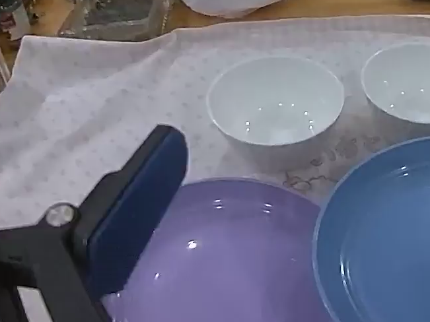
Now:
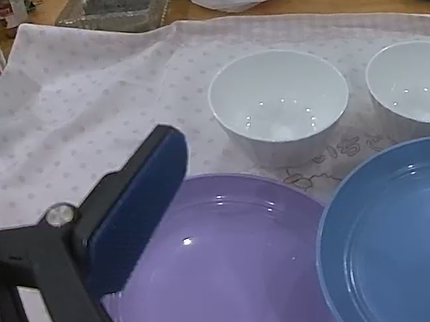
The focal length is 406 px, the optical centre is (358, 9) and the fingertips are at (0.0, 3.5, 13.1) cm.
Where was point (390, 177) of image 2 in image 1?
[385, 179]
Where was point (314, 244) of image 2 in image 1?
[310, 245]
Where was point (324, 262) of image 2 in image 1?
[320, 263]
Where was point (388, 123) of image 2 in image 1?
[384, 125]
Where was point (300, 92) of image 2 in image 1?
[297, 96]
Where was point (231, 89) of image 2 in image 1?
[230, 95]
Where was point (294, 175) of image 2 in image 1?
[292, 178]
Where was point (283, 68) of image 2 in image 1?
[280, 73]
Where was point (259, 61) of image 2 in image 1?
[257, 66]
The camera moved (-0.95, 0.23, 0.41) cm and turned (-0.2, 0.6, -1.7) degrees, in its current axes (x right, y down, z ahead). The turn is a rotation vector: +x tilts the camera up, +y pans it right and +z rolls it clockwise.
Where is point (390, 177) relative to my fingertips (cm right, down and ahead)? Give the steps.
Same point in image 1: (385, 179)
Lens distortion: noticeable, but triangulation still works here
Corrected for the turn = (385, 179) rotated by (0.2, -0.6, 1.7) degrees = (376, 178)
Shift in x = 376 - 390 = -14 px
Pixels from centre = 376 - 358 = 18 px
Depth = (focal length · move right - pixels from centre · move ahead) / shift = (406 · (-0.95) - 18 · 0.41) / (-14) = (-385.7 - 7.38) / (-14) = -393.08 / (-14) = 28.1 cm
Right of the camera ≈ 2.4 cm
Down from the camera ≈ 12.4 cm
Offset = (right, down, depth) - fingertips = (2.4, 12.4, 28.1) - (0.0, 3.5, 13.1) = (2.4, 8.9, 15.0) cm
Would closing now pinch that exact spot? no
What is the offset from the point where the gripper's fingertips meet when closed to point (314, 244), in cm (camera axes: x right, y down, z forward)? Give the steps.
Same point in image 1: (310, 245)
Lens distortion: too large to triangulate
Estimated depth ≈ 25.5 cm
Right of the camera ≈ -3.2 cm
Down from the camera ≈ 16.9 cm
Offset = (right, down, depth) - fingertips = (-3.2, 16.9, 25.5) - (0.0, 3.5, 13.1) = (-3.2, 13.4, 12.4) cm
Would closing now pinch that exact spot? no
